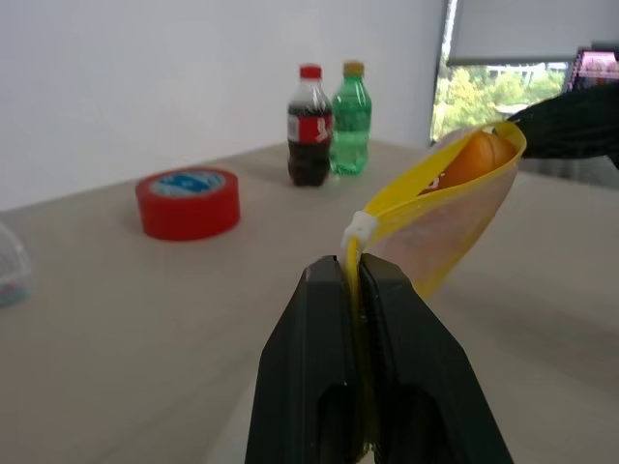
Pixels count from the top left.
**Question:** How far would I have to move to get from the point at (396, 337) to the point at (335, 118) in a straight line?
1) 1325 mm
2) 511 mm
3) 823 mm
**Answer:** 2)

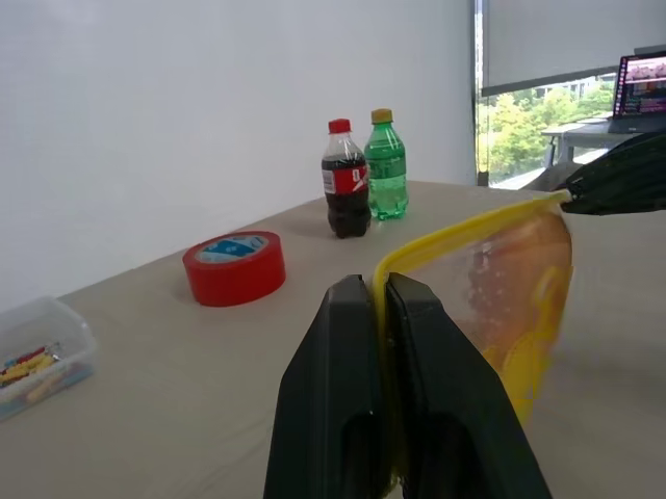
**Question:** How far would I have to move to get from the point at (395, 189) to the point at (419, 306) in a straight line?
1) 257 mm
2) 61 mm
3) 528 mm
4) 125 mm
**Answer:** 3)

